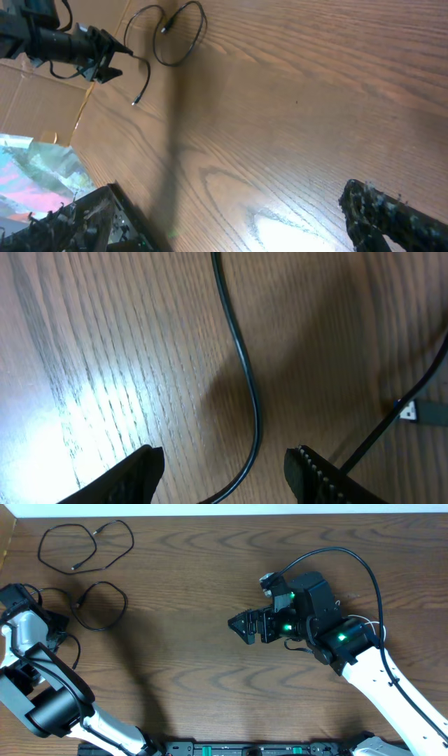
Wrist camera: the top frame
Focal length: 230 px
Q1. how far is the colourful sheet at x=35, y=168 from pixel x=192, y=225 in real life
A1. Approx. 68.6 cm

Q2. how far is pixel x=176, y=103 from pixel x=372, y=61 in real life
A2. Approx. 35.5 cm

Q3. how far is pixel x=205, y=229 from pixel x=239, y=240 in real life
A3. Approx. 6.6 cm

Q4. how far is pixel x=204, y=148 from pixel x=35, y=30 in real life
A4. Approx. 33.0 cm

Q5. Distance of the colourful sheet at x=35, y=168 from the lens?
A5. Approx. 76.1 cm

